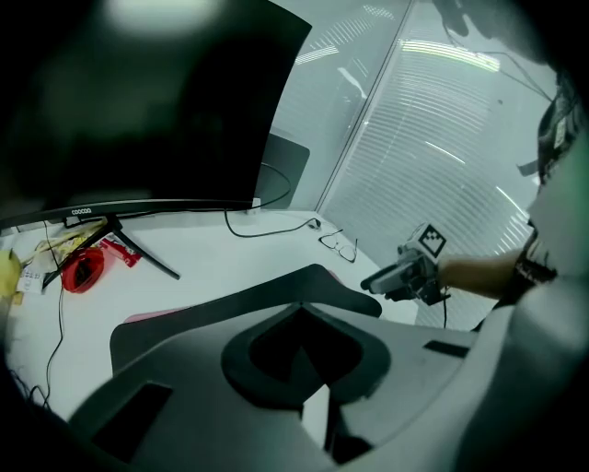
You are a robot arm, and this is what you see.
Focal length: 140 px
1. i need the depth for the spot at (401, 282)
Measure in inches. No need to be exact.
9
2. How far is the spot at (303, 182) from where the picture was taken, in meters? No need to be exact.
0.55
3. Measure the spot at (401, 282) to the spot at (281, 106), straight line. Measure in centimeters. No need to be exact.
53
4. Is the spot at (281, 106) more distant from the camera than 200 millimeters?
yes
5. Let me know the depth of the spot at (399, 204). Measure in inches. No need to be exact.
17
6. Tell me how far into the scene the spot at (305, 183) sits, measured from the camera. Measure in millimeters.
564
